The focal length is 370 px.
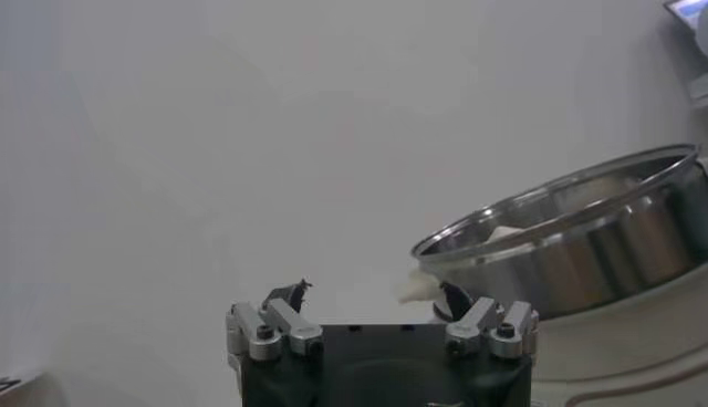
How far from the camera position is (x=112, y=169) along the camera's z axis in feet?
2.109

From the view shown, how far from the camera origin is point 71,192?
62.8cm

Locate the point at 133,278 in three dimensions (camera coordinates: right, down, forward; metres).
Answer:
(-0.394, 0.129, 0.639)

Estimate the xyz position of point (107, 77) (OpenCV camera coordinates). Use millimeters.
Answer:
(-448, -229, 651)

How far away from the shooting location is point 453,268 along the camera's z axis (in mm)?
323

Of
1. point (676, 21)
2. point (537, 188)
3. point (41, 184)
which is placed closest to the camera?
point (537, 188)

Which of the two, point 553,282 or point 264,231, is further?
point 264,231

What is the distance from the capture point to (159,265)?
649 mm

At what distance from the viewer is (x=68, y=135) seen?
2.077 feet

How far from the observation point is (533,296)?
283 millimetres

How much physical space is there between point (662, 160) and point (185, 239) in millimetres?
698

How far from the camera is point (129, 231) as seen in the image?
0.643 m

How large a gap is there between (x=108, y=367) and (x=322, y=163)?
0.522 meters

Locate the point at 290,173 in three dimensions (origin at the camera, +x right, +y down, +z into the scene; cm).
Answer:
(-12.7, -6.2, 70.8)

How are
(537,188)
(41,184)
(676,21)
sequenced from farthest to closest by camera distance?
(676,21) > (41,184) > (537,188)

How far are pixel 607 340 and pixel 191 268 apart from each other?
62.4 cm

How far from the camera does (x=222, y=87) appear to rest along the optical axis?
0.691 m

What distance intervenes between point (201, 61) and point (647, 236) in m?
0.723

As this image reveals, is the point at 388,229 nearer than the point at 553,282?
No

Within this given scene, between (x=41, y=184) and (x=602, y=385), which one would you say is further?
(x=41, y=184)

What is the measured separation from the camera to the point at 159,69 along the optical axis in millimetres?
669

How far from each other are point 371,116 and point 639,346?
58.7cm

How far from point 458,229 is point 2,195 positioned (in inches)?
29.36
